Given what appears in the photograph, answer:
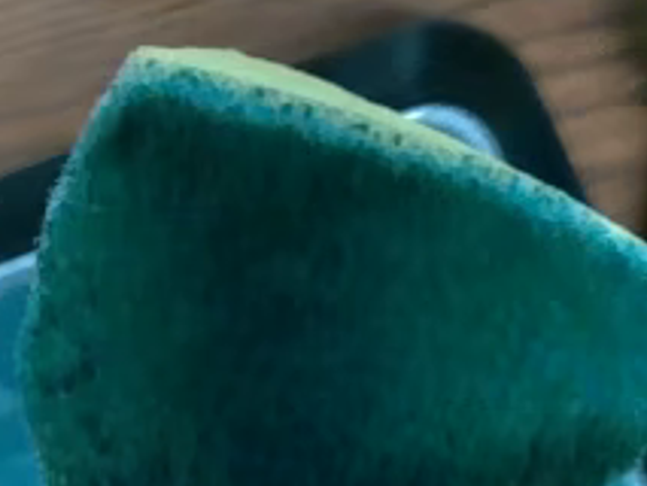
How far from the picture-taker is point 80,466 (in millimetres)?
88

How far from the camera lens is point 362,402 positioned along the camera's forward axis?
0.081 metres

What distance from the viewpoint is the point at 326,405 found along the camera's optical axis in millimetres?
81

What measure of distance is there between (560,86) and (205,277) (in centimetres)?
22.2

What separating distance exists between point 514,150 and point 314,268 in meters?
0.183

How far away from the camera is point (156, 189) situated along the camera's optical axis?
8.4 centimetres

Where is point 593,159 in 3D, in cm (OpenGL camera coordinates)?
(7.4, 2.2, -27.8)

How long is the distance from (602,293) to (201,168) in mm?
35

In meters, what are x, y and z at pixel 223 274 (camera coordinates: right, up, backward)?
(-0.008, -0.003, -0.083)

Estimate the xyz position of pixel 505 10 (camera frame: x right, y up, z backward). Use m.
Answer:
(0.052, 0.066, -0.296)

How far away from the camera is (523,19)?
0.294 m

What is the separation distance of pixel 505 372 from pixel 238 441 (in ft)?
0.075

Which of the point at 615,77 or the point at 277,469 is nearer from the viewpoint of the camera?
the point at 277,469

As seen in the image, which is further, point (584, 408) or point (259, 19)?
point (259, 19)

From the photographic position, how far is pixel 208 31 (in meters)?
0.301

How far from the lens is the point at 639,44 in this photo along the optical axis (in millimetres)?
289

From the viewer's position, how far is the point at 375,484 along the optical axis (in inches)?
3.16

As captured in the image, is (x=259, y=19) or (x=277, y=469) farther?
(x=259, y=19)

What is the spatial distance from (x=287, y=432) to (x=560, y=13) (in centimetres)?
23.9

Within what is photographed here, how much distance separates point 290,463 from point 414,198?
0.024 m

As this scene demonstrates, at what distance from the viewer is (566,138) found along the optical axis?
281mm
